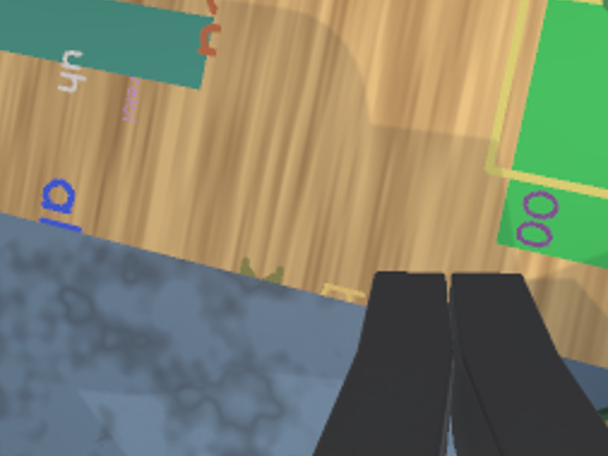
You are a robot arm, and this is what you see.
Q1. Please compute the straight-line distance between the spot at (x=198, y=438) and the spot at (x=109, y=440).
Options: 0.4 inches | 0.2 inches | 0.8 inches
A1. 0.8 inches

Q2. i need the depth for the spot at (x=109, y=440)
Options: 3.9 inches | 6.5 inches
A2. 6.5 inches

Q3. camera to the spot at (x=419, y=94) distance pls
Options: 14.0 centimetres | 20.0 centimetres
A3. 14.0 centimetres

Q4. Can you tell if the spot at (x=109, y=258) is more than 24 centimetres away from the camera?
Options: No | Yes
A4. No

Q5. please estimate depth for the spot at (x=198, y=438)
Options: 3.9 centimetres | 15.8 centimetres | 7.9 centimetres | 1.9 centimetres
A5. 15.8 centimetres

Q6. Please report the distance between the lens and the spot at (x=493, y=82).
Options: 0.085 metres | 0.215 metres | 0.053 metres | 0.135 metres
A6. 0.135 metres

